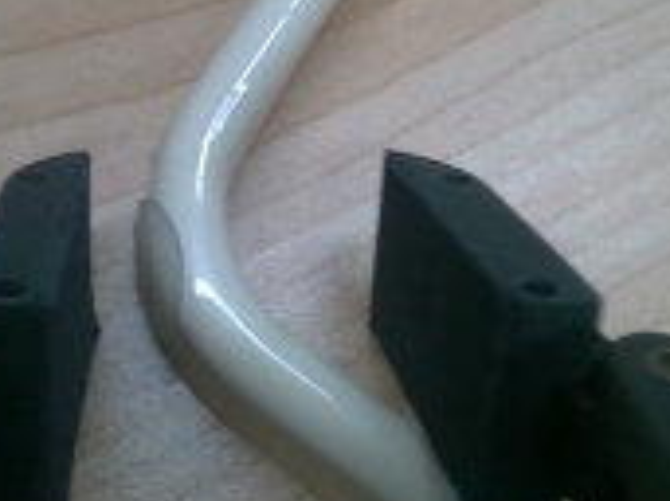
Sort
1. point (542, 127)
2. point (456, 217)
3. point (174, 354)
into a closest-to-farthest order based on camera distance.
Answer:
point (456, 217), point (174, 354), point (542, 127)

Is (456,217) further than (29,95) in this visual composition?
No

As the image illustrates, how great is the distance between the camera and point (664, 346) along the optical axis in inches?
3.03

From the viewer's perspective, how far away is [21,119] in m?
0.114

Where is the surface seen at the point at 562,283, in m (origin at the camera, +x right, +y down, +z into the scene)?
(0.018, 0.003, 0.078)

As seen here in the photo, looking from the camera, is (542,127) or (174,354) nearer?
(174,354)

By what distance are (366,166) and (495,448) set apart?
0.053 metres

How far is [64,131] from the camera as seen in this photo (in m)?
0.115

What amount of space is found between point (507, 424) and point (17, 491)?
43mm

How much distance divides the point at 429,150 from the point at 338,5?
0.089ft

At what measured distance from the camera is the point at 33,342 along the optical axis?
0.222 ft

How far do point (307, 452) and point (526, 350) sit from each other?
0.036 metres

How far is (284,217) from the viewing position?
4.72 inches

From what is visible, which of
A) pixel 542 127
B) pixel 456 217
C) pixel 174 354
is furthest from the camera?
pixel 542 127

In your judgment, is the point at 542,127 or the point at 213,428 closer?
the point at 213,428

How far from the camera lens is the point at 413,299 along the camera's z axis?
90mm

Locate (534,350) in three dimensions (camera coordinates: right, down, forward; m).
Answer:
(0.016, 0.008, 0.076)

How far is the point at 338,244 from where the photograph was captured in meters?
0.120

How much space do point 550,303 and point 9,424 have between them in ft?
0.151

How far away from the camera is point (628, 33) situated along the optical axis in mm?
136

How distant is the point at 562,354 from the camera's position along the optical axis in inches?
3.01

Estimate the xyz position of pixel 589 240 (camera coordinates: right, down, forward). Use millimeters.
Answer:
(33, -2, 126)

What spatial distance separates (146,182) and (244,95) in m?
0.018
